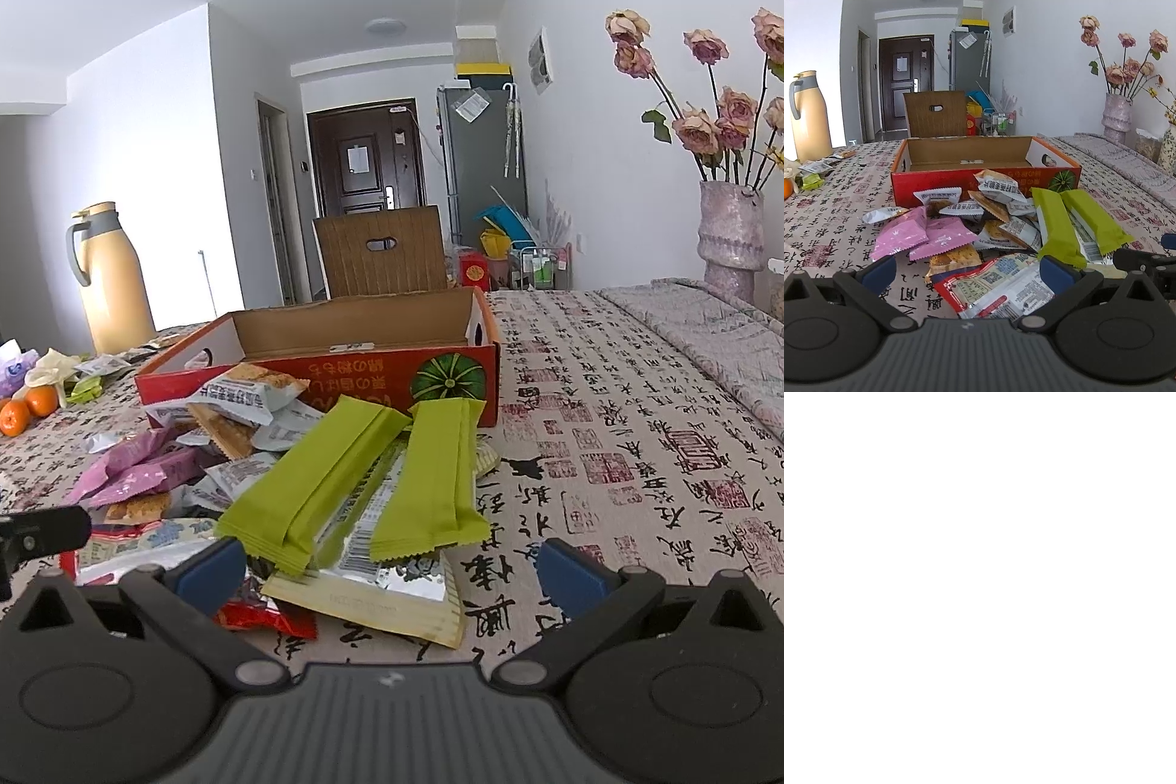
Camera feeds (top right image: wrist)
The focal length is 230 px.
[request] Order the point at column 785, row 146 and the point at column 1058, row 134 by distance to the camera: which is closest?
[reply] The point at column 1058, row 134.
[request] Taking depth into account, what's the distance between the point at column 891, row 37 and the point at column 1108, row 229?
[reply] 5.1 m.
[request] If I'm looking through this camera, how far away is the point at column 941, row 152?
[reply] 0.5 m.
[request] What distance separates the point at column 821, row 122 from the point at column 985, row 107?
[reply] 2.4 m.
